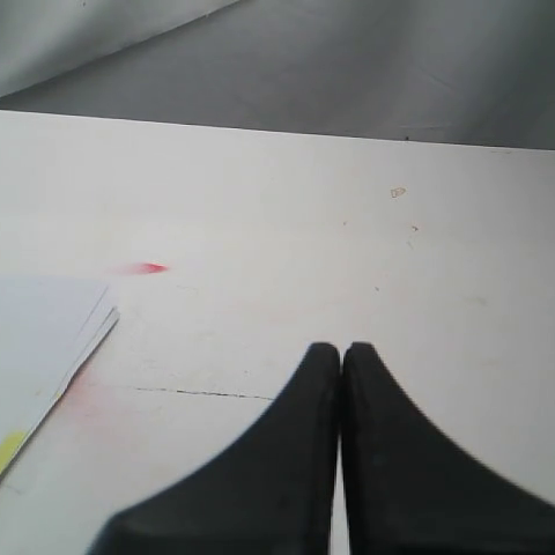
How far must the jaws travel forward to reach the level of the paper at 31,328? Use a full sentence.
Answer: Along the gripper's pointing direction, the paper at 31,328 lies ahead of the fingertips by 236mm.
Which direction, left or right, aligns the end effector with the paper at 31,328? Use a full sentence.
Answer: Compared with the jaws, the paper at 31,328 is off to the left.
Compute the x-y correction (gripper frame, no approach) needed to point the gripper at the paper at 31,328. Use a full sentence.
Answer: The alignment correction needed for the paper at 31,328 in the gripper frame is 196mm left and 103mm down.
